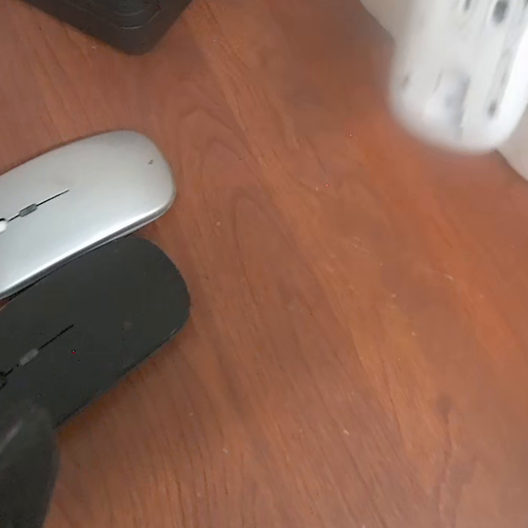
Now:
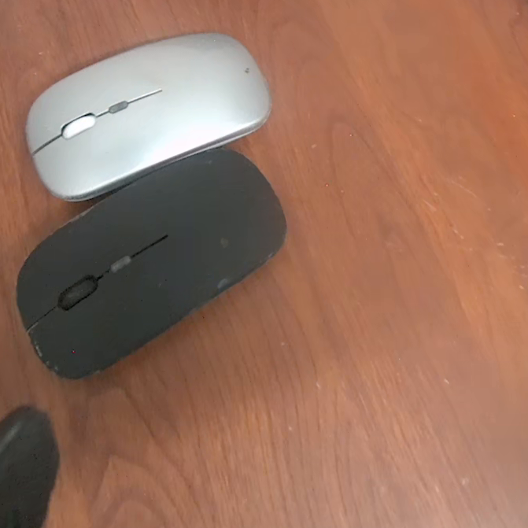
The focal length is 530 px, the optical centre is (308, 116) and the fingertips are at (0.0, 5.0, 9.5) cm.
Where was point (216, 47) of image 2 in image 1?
[122, 143]
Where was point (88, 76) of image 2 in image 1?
[3, 183]
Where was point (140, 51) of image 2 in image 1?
[52, 154]
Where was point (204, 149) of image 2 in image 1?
[112, 239]
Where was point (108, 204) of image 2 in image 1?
[19, 301]
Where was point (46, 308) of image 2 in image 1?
out of view
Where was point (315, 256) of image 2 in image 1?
[221, 327]
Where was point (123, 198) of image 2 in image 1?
[33, 294]
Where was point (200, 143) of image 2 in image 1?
[108, 233]
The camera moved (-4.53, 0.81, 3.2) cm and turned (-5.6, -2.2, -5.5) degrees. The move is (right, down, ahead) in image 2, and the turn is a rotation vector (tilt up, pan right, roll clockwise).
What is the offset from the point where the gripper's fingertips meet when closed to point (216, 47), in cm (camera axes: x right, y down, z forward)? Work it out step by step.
In image 1: (122, 143)
Lens distortion: small
With the camera's turn undone = (122, 143) rotated by (5.6, 2.2, 5.5) degrees = (145, 74)
Shift in x = 145 − 216 = -71 px
Pixels from centre = 145 − 308 = -163 px
Depth = (focal length × move right − pixels from centre × move ahead) ÷ shift = (530 × (-4.53) − (-163) × 3.2) ÷ (-71) = (-2400.9 − (-521.6)) ÷ (-71) = -1879.3 ÷ (-71) = 26.5 cm
Right of the camera ≈ -4.6 cm
Down from the camera ≈ -3.2 cm
Offset = (right, down, depth) − fingertips = (-4.6, -3.2, 26.5) − (0.0, 5.0, 9.5) = (-4.6, -8.2, 17.0) cm
Would closing now pinch that exact spot? no
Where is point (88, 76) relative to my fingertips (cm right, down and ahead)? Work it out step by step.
In image 1: (3, 183)
Lens distortion: small
With the camera's turn undone = (3, 183) rotated by (5.6, 2.2, 5.5) degrees = (28, 102)
Shift in x = 28 − 88 = -60 px
Pixels from centre = 28 − 308 = -280 px
Depth = (focal length × move right − pixels from centre × move ahead) ÷ shift = (530 × (-4.53) − (-280) × 3.2) ÷ (-60) = (-2400.9 − (-896)) ÷ (-60) = -1504.9 ÷ (-60) = 25.1 cm
Right of the camera = (x − centre x) × depth ÷ focal length = (88 − 308) × 25.1 ÷ 530 = -10.4 cm
Down from the camera = (y − centre y) × depth ÷ focal length = (76 − 116) × 25.1 ÷ 530 = -1.9 cm
Offset = (right, down, depth) − fingertips = (-10.4, -1.9, 25.1) − (0.0, 5.0, 9.5) = (-10.4, -6.9, 15.6) cm
Would closing now pinch that exact spot? no
